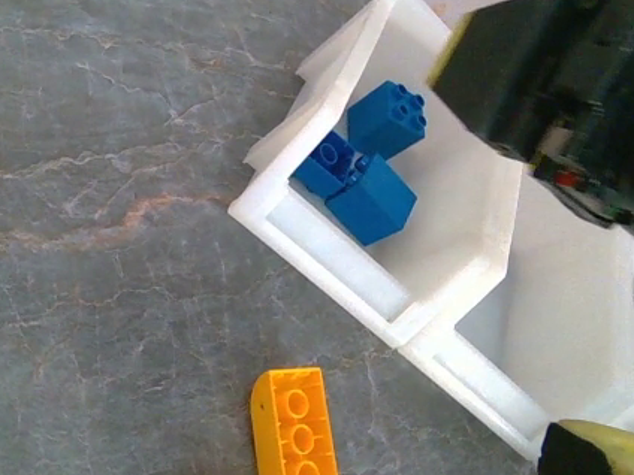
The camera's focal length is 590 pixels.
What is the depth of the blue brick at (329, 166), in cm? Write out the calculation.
Real span ≈ 3.7 cm
Edges: (309, 190), (349, 145)
Apparent span = sqrt((349 - 309)^2 + (190 - 145)^2) = 60 px
Depth = focal length * real span / apparent span = 590 * 3.7 / 60 = 36.4 cm
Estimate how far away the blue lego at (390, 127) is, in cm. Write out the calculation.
Real span ≈ 4.2 cm
Edges: (370, 93), (403, 148)
Apparent span = sqrt((403 - 370)^2 + (148 - 93)^2) = 64 px
Depth = focal length * real span / apparent span = 590 * 4.2 / 64 = 38.7 cm
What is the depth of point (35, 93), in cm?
27.7
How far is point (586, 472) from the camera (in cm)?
7.9
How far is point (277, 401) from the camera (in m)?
0.28
